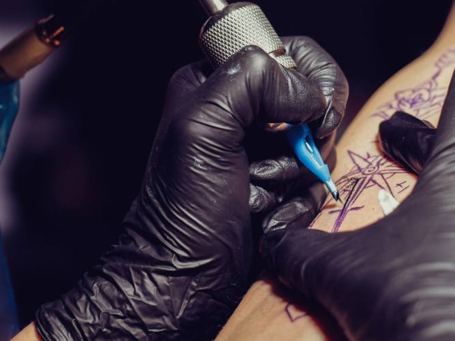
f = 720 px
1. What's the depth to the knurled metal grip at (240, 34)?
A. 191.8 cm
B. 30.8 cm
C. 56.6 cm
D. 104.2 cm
B. 30.8 cm
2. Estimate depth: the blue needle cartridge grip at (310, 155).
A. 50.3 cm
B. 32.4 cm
B. 32.4 cm
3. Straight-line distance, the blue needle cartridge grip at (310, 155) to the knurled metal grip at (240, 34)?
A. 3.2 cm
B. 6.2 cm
B. 6.2 cm
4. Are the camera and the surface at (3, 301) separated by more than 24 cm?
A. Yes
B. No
A. Yes
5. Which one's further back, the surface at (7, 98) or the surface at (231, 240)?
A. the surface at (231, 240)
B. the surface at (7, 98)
B. the surface at (7, 98)
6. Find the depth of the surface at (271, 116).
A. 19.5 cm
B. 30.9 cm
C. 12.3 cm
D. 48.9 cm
B. 30.9 cm
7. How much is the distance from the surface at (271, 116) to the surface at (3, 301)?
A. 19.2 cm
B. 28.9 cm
A. 19.2 cm
